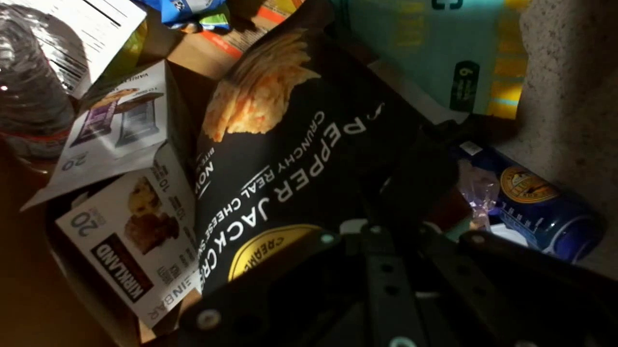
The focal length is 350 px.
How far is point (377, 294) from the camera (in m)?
0.086
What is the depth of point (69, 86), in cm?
34.4
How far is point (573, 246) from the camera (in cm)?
51.9
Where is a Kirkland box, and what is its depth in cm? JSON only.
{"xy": [134, 241], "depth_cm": 23.5}
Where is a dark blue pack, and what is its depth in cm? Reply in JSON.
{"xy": [536, 202], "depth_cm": 54.6}
